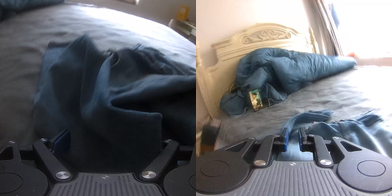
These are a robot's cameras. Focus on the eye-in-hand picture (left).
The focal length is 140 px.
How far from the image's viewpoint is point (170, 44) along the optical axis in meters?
0.63

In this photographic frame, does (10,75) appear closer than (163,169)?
No

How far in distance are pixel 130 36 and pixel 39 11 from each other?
60.0cm

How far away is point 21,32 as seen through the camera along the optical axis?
400 millimetres

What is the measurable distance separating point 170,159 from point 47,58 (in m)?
0.28

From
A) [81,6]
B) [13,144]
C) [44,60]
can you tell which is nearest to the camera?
[13,144]

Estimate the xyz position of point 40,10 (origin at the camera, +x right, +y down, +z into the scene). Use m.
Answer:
(-0.383, -0.564, 0.749)

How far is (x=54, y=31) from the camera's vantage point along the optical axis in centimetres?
44.2

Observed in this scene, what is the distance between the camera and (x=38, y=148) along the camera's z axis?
0.09 meters

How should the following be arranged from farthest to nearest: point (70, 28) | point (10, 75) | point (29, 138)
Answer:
point (70, 28) > point (10, 75) > point (29, 138)

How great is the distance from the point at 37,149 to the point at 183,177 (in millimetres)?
86

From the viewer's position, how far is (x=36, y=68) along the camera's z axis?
0.24 metres

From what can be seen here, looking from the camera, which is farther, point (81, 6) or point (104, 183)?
point (81, 6)

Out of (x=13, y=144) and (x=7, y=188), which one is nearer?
(x=7, y=188)

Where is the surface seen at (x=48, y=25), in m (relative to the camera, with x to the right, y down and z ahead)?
(-0.199, -0.288, 0.496)

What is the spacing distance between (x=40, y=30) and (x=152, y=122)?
19.25 inches

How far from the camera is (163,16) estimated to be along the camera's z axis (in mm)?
1840

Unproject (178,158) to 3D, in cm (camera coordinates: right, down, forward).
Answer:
(5.5, 4.2, 8.2)

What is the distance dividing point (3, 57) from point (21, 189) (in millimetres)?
306

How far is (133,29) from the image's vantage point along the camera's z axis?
2.228ft

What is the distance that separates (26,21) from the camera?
1.718 feet

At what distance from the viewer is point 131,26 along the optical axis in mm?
744

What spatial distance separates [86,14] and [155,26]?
604 millimetres
